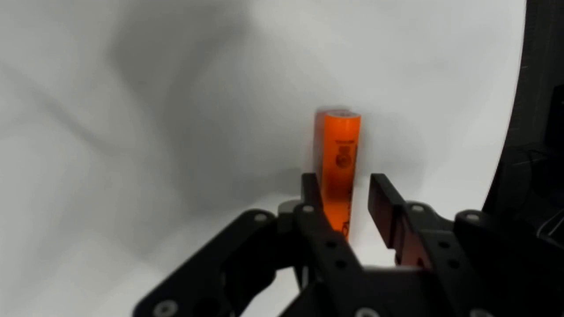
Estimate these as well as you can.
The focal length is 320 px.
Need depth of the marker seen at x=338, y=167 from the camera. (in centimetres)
15.9 cm from the camera.
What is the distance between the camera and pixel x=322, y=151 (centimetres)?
17.9 cm, roughly.
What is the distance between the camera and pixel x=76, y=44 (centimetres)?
13.5 cm.
